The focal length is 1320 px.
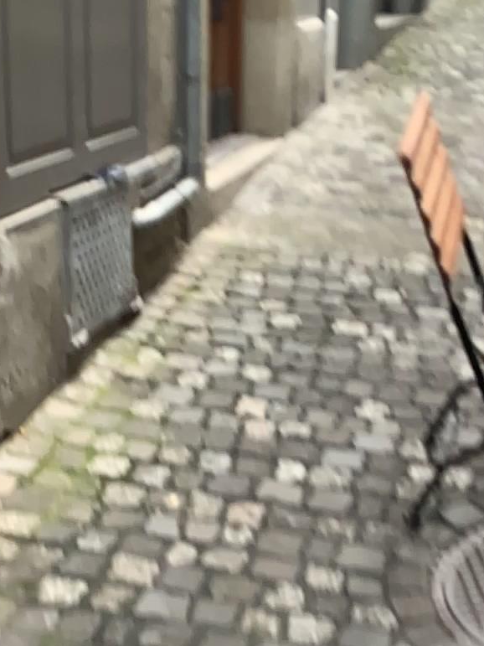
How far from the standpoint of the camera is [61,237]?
3.39 metres

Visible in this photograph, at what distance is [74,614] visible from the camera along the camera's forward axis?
255cm

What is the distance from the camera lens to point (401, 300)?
426cm

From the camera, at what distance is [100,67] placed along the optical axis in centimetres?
362

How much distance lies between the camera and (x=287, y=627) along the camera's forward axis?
101 inches

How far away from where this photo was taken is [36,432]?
10.6 ft

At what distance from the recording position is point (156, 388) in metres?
3.53

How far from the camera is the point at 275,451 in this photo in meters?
3.23

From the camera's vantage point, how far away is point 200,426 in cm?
334
